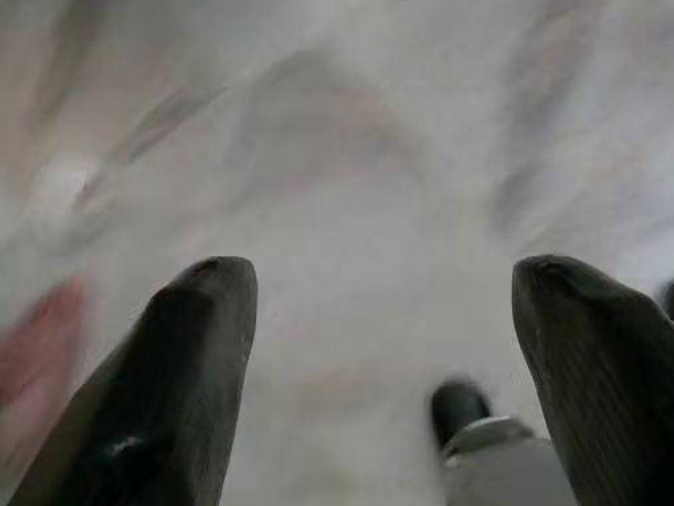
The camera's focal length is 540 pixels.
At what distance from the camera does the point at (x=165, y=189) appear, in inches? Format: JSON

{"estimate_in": 30.7}

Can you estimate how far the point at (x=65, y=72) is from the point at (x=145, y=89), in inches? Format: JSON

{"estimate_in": 5.2}

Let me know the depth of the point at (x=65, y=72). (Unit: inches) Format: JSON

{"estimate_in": 32.2}

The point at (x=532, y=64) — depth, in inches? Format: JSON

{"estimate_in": 26.2}

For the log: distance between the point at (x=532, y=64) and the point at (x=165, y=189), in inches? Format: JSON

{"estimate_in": 20.7}

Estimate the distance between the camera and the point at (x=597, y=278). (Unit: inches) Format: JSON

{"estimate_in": 3.1}

